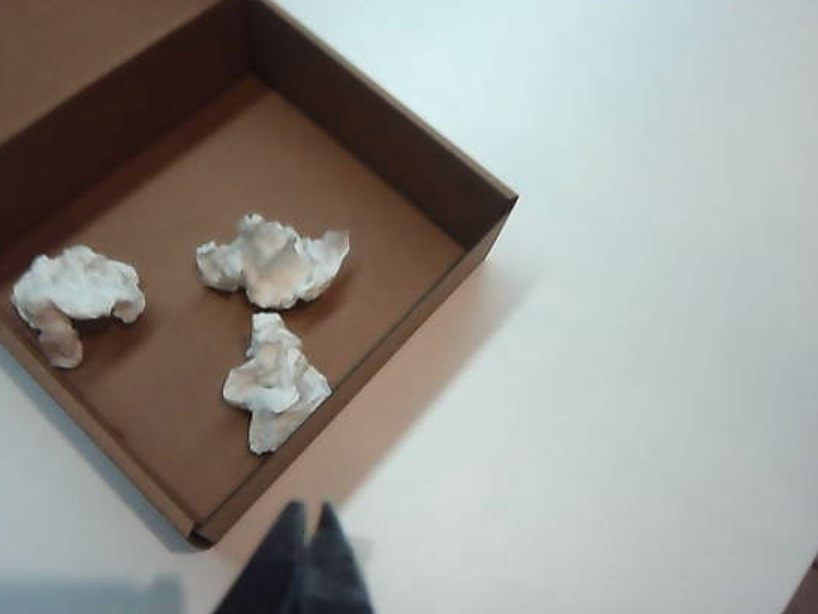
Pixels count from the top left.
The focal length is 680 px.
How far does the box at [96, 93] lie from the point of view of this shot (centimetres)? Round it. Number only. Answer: 33
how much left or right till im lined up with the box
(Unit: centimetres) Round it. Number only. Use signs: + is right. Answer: -13
